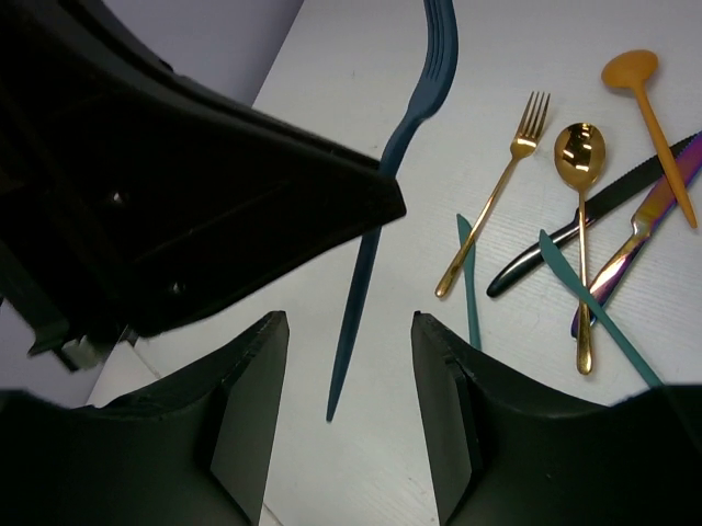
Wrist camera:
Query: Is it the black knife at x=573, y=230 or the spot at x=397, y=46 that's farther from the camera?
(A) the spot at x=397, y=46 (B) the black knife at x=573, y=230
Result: (A)
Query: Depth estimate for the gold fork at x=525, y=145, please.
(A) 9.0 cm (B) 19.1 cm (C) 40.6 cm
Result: (C)
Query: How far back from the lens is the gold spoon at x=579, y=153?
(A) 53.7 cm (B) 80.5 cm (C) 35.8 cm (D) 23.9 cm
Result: (C)
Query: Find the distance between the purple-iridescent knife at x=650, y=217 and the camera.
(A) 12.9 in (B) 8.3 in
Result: (A)
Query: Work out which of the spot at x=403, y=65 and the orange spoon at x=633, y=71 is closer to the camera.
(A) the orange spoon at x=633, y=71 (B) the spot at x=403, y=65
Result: (A)
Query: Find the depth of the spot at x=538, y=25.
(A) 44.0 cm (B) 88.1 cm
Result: (A)
